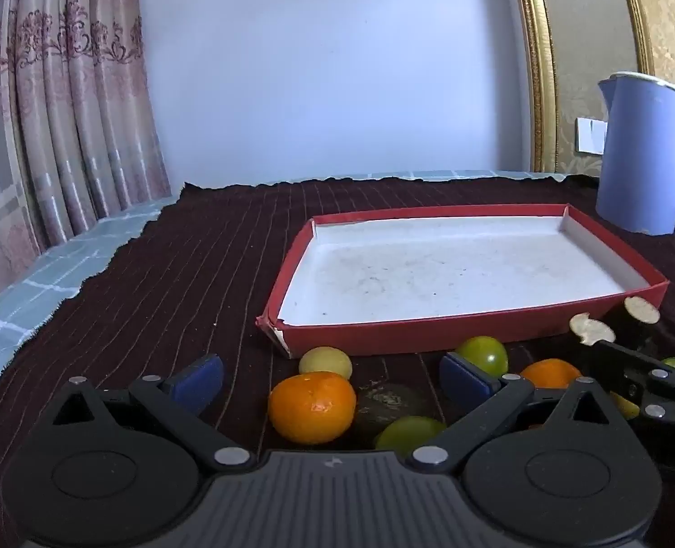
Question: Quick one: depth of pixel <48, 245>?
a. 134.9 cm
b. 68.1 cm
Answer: b. 68.1 cm

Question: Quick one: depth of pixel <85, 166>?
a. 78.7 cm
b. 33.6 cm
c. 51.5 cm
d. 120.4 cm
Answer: a. 78.7 cm

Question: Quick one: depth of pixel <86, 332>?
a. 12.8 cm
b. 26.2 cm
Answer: b. 26.2 cm

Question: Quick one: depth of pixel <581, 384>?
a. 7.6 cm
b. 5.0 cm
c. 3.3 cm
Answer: a. 7.6 cm

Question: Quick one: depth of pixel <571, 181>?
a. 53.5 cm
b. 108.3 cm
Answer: a. 53.5 cm

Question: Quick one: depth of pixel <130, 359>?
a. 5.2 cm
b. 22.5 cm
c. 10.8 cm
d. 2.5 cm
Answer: b. 22.5 cm

